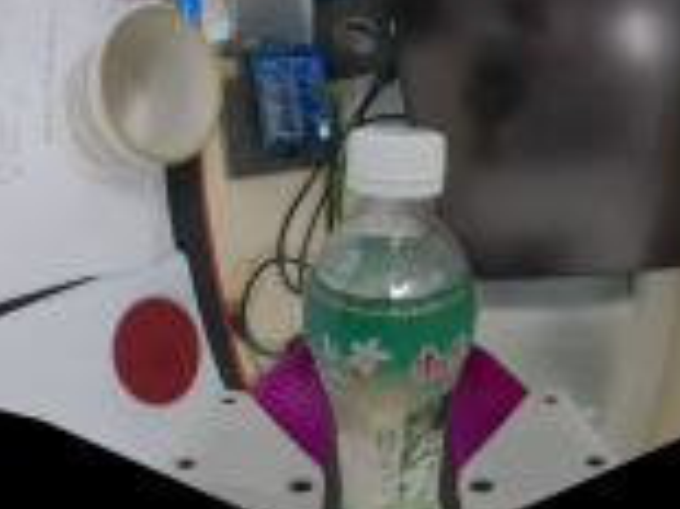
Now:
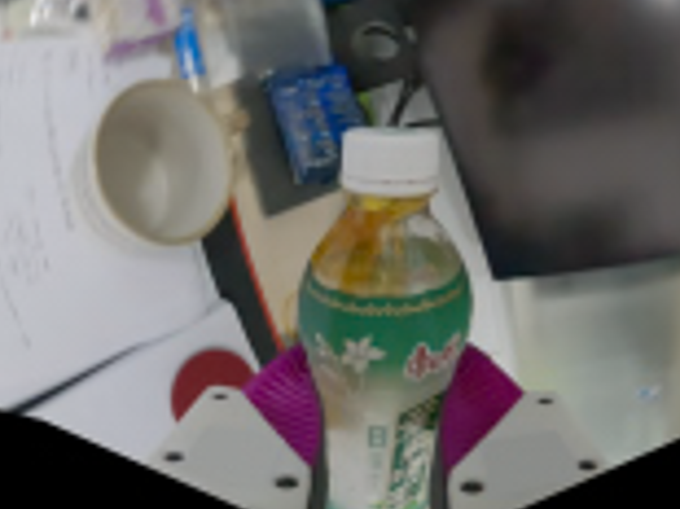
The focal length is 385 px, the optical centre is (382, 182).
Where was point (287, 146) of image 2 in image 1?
[260, 115]
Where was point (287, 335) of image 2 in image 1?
[233, 302]
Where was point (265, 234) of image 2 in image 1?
[226, 196]
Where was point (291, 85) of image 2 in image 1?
[272, 59]
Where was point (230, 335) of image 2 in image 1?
[179, 289]
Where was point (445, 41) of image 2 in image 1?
[425, 37]
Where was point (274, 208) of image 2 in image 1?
[238, 172]
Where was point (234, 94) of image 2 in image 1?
[219, 54]
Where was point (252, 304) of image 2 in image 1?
[204, 262]
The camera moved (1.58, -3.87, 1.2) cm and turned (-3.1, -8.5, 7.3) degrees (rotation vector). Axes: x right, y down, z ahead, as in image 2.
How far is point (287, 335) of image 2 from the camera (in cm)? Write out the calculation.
Same point in image 1: (233, 302)
Lens distortion: too large to triangulate
Depth by eye ≈ 33.8 cm
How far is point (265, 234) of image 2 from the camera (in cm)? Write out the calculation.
Same point in image 1: (226, 196)
Lens distortion: too large to triangulate
Depth by eye ≈ 34.2 cm
